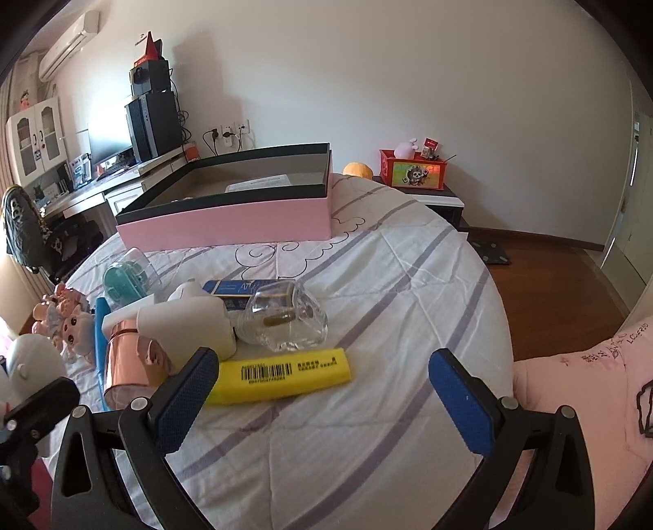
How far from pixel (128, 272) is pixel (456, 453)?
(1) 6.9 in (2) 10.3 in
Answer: 2
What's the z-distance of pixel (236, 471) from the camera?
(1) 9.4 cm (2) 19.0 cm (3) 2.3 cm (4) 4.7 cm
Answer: 1
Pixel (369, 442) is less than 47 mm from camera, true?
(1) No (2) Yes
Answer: 1
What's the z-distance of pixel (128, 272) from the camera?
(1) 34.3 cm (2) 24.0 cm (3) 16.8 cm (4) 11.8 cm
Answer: 3
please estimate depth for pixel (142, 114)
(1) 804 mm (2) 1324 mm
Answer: 1
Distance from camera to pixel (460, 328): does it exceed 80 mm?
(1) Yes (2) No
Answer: 1
